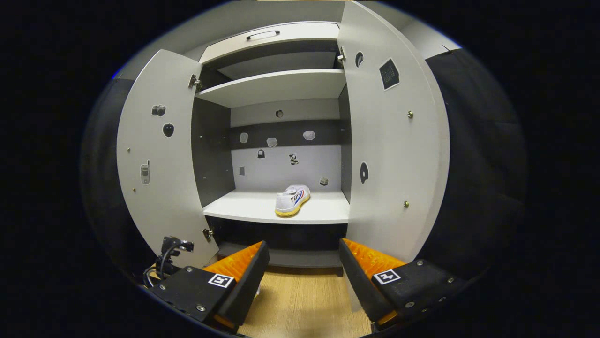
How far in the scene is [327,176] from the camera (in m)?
0.635

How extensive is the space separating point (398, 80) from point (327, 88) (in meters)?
0.403

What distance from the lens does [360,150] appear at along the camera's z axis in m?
0.267

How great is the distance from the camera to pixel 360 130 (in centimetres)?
25.5

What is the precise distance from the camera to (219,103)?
1.559 feet

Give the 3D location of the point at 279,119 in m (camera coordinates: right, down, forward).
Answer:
(-0.092, -0.254, 0.592)

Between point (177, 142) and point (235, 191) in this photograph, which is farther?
point (235, 191)

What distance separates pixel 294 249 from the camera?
0.511 m

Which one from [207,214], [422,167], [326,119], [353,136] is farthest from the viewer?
[326,119]

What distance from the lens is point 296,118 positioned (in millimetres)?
586

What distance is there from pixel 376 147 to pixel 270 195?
47.1 cm

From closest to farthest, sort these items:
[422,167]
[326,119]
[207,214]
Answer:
[422,167], [207,214], [326,119]

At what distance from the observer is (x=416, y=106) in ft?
0.284

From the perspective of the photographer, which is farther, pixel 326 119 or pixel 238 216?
pixel 326 119

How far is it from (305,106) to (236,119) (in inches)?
12.68

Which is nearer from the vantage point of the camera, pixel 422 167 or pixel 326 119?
pixel 422 167

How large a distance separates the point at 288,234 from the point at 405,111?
0.659 m

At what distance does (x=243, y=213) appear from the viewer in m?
0.413

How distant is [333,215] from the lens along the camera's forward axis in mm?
392

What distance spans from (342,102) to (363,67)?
12.90 inches

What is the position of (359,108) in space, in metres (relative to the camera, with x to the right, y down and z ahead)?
(0.110, -0.137, 0.241)

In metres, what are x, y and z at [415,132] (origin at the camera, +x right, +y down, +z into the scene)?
(0.101, -0.040, 0.099)

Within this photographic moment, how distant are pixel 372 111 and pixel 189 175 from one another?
49.9 centimetres
